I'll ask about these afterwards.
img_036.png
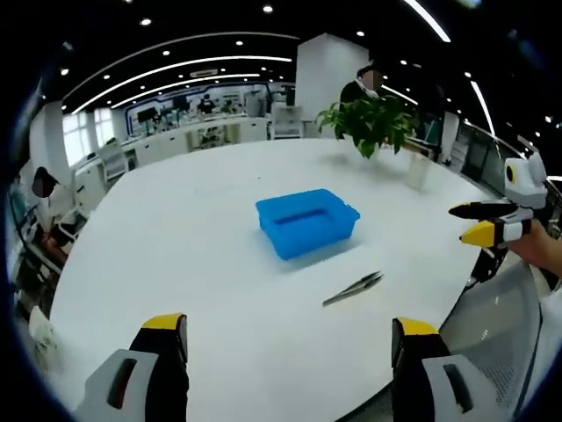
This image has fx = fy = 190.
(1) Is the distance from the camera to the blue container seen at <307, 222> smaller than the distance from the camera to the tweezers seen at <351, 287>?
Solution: No.
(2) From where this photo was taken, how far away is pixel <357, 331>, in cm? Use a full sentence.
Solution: Pixel <357, 331> is at a depth of 21.2 cm.
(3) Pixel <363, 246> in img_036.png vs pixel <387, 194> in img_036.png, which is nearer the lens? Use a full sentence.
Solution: Measured from the camera, the closer of pixel <363, 246> in img_036.png and pixel <387, 194> in img_036.png is pixel <363, 246> in img_036.png.
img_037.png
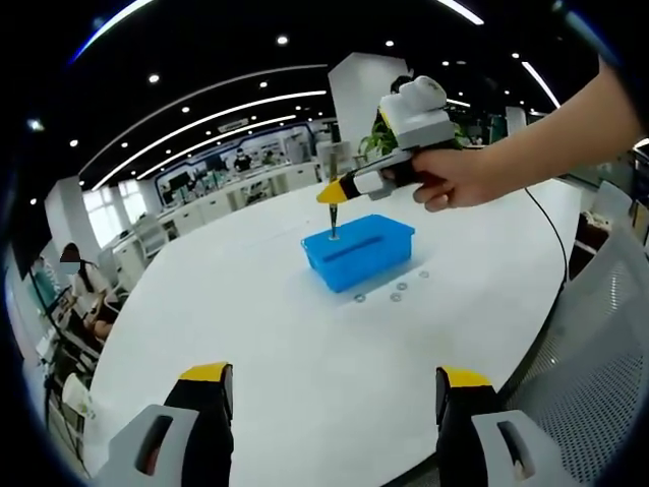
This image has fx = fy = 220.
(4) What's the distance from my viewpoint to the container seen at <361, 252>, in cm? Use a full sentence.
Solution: Along the camera's viewing axis, the container seen at <361, 252> is 30.8 cm out.
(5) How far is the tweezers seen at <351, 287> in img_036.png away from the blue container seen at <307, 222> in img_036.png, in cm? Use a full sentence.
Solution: Measured in 3D, the distance from the tweezers seen at <351, 287> in img_036.png to the blue container seen at <307, 222> in img_036.png is 17.0 cm.
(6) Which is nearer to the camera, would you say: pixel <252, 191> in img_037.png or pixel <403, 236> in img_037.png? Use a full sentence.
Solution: In the comparison between pixel <252, 191> in img_037.png and pixel <403, 236> in img_037.png, the closer to the camera is pixel <403, 236> in img_037.png.
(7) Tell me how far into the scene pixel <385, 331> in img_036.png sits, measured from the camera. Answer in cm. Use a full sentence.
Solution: Pixel <385, 331> in img_036.png sits 20.8 cm from the camera.
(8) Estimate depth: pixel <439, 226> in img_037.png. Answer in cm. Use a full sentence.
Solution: The camera depth at pixel <439, 226> in img_037.png is 44.3 cm.
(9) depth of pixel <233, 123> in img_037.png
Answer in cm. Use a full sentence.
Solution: Along the camera's viewing axis, pixel <233, 123> in img_037.png is 462.4 cm out.
